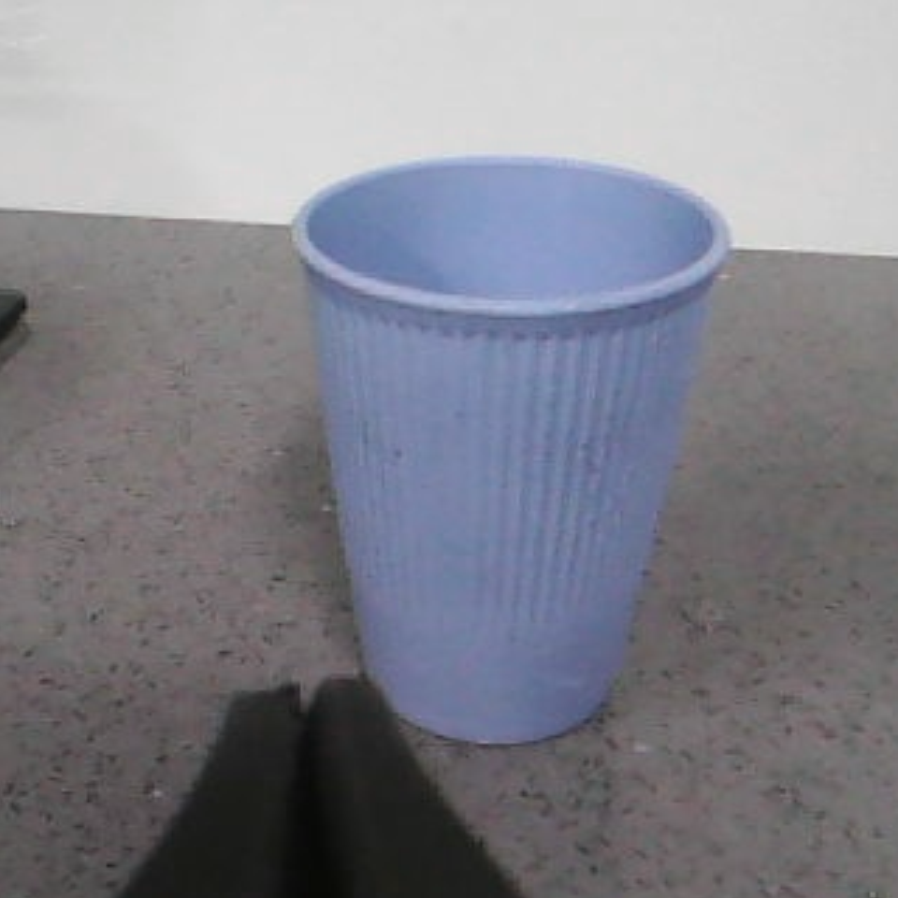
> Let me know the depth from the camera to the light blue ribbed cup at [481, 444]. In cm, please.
24.5 centimetres.
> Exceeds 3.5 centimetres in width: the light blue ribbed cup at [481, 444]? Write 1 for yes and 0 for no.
1
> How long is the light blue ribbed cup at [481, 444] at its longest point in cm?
12.1 centimetres.
